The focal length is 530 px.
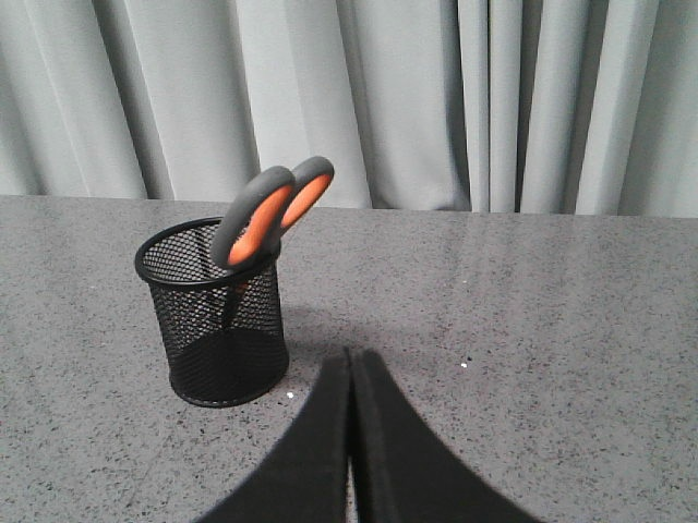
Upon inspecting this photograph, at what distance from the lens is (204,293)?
29.8 cm

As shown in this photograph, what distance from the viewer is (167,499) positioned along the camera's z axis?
282 mm

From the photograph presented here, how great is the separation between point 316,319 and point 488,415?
0.15 m

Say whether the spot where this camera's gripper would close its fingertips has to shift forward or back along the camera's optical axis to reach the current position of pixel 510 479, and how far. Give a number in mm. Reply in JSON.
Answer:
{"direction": "forward", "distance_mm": 166}

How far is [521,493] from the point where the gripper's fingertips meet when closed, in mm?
203

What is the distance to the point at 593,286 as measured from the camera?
442 millimetres

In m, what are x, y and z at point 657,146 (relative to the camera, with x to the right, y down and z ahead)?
(0.313, -0.107, 0.555)

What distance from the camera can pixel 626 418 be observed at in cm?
31.6

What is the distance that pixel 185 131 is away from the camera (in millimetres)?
620

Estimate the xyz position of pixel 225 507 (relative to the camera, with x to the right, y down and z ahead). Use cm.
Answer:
(-1.5, 3.1, 6.4)

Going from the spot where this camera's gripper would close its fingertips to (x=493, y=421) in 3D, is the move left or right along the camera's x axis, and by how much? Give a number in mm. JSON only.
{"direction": "right", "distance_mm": 83}

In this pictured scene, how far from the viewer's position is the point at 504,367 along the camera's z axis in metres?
0.36

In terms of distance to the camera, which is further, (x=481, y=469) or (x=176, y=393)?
(x=176, y=393)

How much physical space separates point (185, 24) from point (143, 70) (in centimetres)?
6.8

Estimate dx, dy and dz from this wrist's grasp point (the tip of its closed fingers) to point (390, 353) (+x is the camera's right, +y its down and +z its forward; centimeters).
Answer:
(2.6, 4.2, 26.2)

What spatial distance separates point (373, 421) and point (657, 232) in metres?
0.52

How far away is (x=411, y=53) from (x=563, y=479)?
0.42m

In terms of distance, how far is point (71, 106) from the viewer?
2.023ft

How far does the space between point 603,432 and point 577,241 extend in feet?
0.80

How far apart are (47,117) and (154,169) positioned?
151 millimetres

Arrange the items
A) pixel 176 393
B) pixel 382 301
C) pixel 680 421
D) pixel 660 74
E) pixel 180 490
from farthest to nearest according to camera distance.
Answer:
1. pixel 660 74
2. pixel 382 301
3. pixel 176 393
4. pixel 680 421
5. pixel 180 490

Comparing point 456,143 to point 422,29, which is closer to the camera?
point 422,29

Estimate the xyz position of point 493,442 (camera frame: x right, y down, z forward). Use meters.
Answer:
(0.080, 0.109, 0.305)

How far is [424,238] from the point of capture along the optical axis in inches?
20.94

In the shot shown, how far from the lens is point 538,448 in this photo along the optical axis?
11.81 inches

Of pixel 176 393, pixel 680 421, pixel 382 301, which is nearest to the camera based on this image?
pixel 680 421

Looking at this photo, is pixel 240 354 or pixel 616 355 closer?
pixel 240 354
